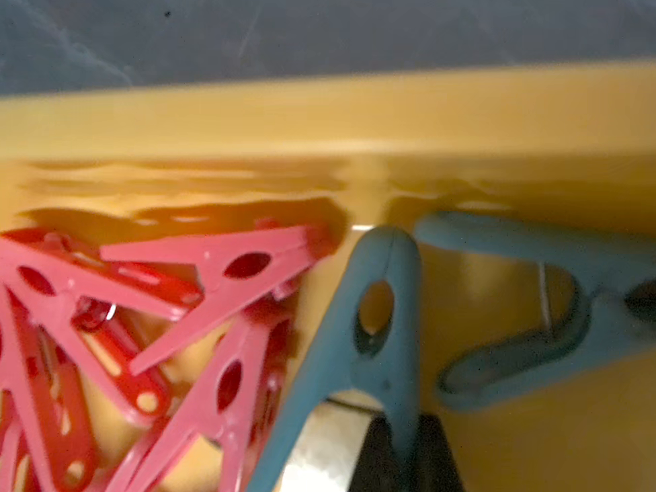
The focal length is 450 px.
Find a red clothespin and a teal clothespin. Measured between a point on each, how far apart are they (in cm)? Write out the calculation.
Red clothespin: at (24, 372), depth ~ 10.8 cm
Teal clothespin: at (351, 358), depth ~ 8.9 cm
Offset across the image ~ 8.1 cm
Depth offset = 10.8 - 8.9 = 1.9 cm
Total distance = sqrt(offset across the image**2 + depth offset**2) = sqrt(8.1**2 + 1.9**2) = 8.3 cm
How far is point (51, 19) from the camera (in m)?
0.124
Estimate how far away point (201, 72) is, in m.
0.113
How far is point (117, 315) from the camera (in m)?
0.111
